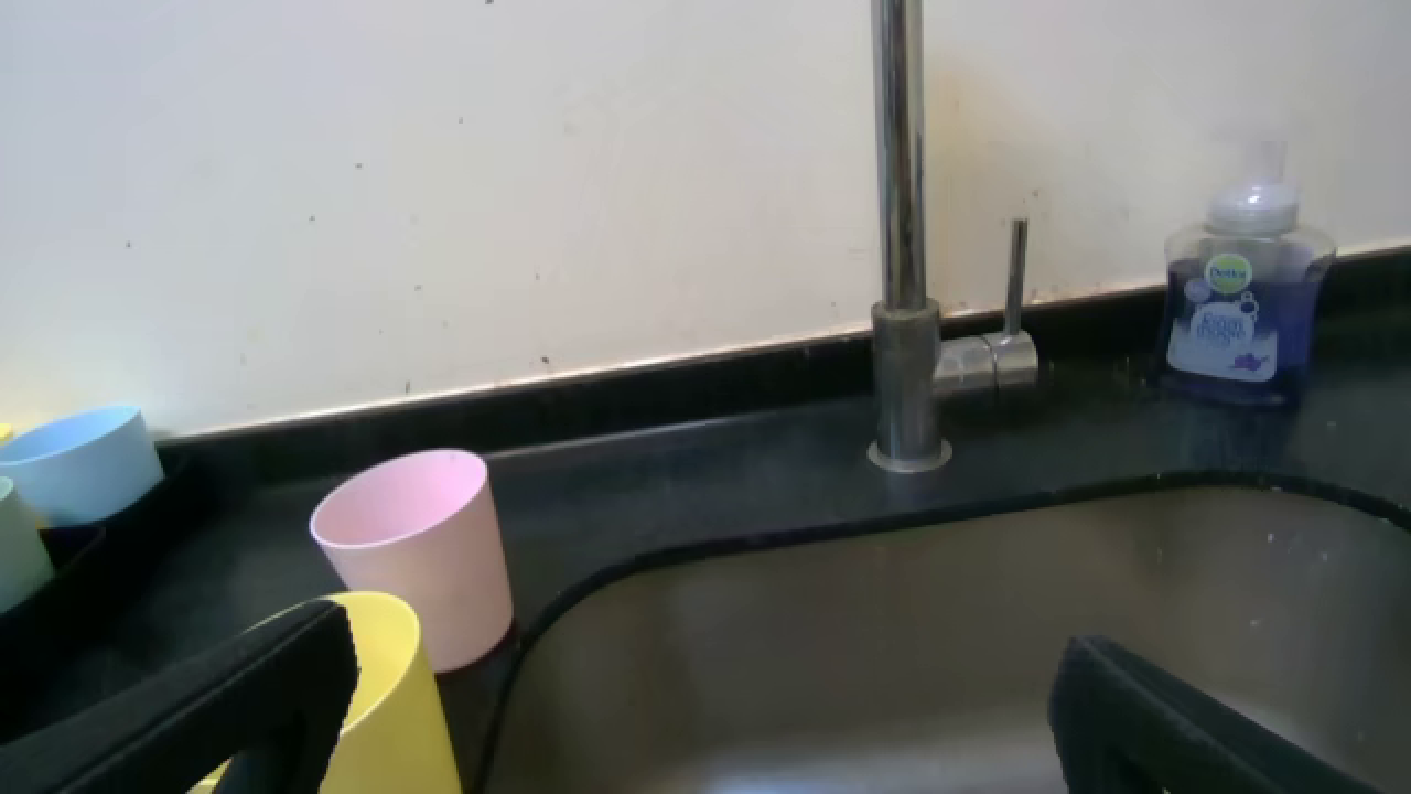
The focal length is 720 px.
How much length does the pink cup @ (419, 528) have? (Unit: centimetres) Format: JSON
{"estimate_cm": 9.9}
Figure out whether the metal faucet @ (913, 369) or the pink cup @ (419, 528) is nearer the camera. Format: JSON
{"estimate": "pink cup"}
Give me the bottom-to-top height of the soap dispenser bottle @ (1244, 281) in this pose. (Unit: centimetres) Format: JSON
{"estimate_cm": 11.4}
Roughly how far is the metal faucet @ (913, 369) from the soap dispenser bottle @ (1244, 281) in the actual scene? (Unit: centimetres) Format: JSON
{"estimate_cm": 21.9}
